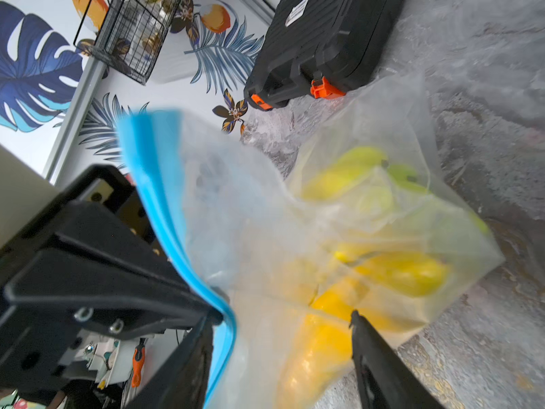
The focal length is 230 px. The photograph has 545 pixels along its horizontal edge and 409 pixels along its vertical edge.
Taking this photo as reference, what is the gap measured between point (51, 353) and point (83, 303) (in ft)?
0.177

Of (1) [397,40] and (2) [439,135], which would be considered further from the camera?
(1) [397,40]

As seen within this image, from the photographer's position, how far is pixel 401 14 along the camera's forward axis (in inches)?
12.71

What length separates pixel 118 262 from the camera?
113 mm

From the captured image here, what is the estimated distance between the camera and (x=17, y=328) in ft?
0.368

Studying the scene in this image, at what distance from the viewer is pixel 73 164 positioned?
0.638 meters

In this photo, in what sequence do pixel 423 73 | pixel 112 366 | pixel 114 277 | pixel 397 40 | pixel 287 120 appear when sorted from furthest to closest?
pixel 112 366 > pixel 287 120 > pixel 397 40 > pixel 423 73 > pixel 114 277

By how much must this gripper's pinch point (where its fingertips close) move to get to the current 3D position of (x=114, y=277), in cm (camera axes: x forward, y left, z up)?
(1.3, 7.8, 1.8)

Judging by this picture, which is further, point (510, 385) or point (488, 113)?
point (488, 113)

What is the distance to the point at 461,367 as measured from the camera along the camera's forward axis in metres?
0.159

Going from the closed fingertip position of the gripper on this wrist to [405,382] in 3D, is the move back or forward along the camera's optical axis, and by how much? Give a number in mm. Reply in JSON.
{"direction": "back", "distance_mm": 36}

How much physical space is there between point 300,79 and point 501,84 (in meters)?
0.262

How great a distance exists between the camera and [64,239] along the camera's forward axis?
0.377 feet

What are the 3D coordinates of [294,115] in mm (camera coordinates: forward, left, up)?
(495, -50, 181)

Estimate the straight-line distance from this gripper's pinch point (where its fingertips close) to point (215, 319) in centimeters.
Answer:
3.6

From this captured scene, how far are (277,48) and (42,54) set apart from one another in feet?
1.865

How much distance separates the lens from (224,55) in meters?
0.729

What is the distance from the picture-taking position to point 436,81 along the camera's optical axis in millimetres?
245

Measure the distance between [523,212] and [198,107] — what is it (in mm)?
771

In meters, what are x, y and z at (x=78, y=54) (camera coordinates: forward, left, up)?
(0.593, 0.486, 0.353)

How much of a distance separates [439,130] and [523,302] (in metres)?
0.155

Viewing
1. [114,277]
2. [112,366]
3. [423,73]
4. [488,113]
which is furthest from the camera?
[112,366]

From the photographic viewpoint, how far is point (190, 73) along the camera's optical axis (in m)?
0.704

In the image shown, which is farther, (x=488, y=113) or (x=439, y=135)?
(x=439, y=135)

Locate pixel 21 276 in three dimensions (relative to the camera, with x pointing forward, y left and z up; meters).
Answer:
(0.106, 0.109, -0.029)

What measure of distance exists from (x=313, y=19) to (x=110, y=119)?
1.928 feet

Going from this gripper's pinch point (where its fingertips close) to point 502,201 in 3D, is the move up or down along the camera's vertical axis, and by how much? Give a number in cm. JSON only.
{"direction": "up", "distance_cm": 5.1}
